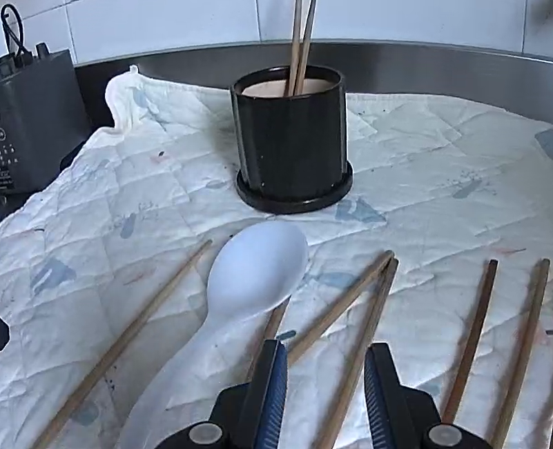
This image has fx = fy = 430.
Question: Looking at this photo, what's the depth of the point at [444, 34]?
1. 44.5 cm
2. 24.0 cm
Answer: 1

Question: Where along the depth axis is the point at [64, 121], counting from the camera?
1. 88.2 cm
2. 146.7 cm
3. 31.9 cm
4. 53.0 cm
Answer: 4

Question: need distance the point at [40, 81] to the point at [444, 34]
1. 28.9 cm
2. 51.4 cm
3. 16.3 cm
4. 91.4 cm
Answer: 2

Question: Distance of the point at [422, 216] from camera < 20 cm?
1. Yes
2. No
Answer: 2

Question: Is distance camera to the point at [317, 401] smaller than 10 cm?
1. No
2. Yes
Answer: 1

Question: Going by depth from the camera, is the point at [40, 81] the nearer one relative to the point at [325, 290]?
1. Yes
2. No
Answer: 2

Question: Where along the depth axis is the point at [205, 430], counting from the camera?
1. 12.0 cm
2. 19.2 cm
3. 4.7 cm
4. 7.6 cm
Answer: 4

